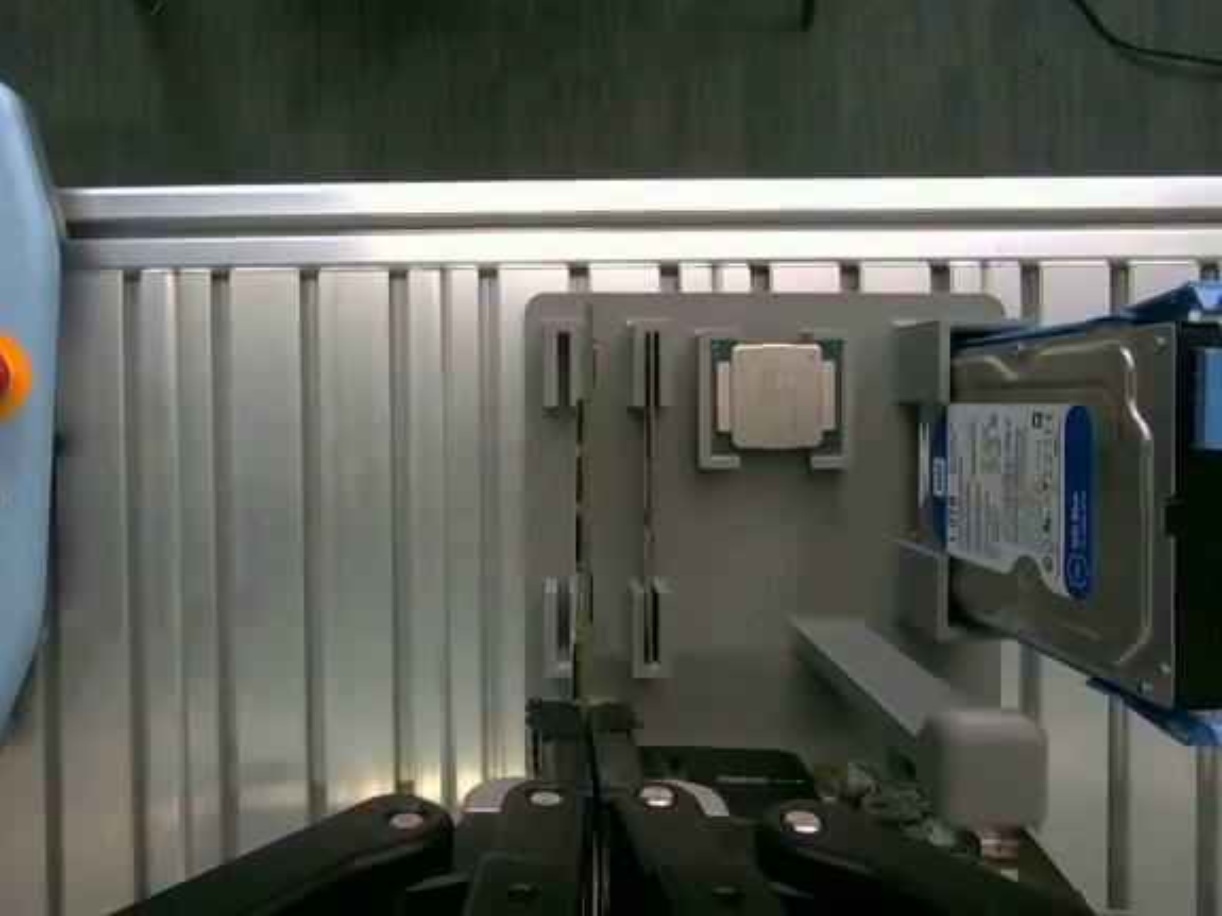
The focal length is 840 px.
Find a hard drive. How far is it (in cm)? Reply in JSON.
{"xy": [1074, 460], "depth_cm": 25.2}
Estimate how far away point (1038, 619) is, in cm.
26.9
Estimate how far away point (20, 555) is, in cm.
33.9
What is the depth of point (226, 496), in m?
0.372
